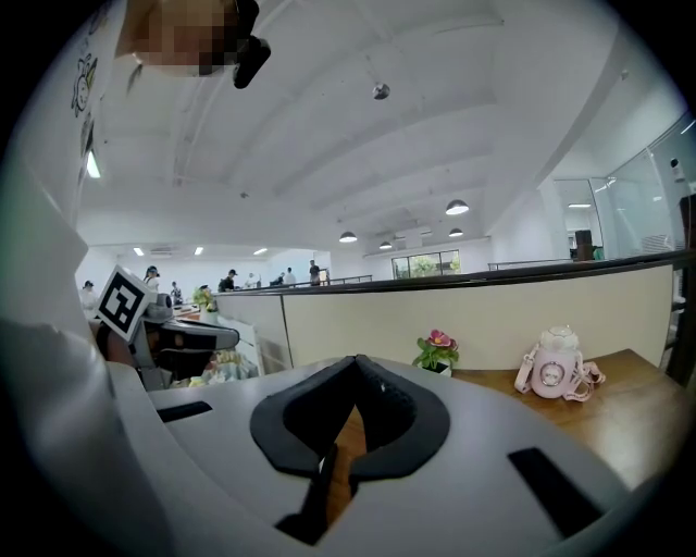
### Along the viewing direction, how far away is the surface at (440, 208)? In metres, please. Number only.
4.84

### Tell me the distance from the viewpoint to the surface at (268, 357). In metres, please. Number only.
1.05

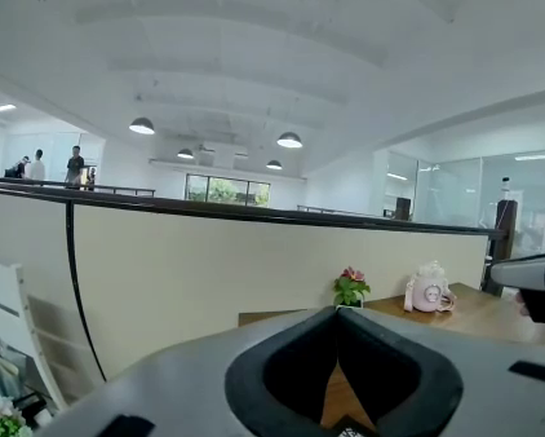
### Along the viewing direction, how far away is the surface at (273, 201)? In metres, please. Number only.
5.41

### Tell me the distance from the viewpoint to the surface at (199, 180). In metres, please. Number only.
5.56

